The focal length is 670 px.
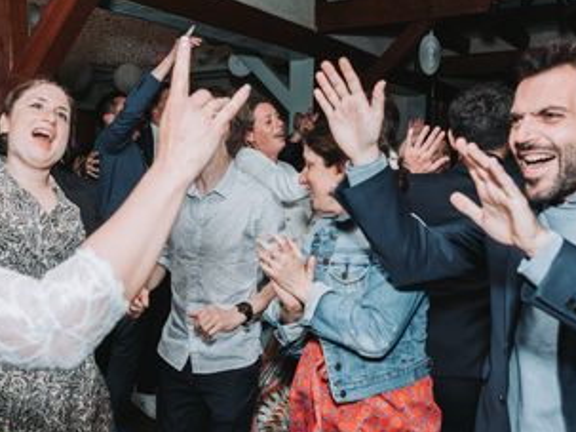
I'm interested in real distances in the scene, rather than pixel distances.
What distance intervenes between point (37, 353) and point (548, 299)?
2.77 feet

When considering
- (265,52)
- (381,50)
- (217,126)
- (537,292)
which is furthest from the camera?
(381,50)

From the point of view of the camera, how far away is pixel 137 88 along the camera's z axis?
2426 millimetres

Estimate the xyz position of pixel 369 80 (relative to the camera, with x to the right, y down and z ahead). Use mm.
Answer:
(818, -1396, 7157)

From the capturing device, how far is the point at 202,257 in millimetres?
2346

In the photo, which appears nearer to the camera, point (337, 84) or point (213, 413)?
point (337, 84)

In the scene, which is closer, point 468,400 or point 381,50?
point 468,400

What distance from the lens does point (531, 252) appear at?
3.97 feet

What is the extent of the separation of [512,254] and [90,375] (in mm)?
1145

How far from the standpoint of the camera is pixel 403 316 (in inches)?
71.8

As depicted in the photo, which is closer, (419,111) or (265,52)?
(265,52)

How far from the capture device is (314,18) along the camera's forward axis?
21.0ft

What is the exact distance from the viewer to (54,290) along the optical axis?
79cm

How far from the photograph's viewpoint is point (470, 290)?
2083 mm

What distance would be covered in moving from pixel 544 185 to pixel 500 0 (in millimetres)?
4788

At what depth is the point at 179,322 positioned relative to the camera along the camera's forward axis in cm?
232

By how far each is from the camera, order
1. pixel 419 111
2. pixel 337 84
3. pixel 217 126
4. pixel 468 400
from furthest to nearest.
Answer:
pixel 419 111 > pixel 468 400 > pixel 337 84 > pixel 217 126

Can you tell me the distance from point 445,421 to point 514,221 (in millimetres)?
1122

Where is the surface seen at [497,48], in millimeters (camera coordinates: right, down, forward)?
(2936, -2383, 10115)

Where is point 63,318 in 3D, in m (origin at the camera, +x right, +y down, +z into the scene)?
(-0.27, 0.13, 0.78)

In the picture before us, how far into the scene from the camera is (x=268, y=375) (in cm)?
298

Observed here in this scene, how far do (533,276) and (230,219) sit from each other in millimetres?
1298

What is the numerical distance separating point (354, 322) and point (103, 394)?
76cm
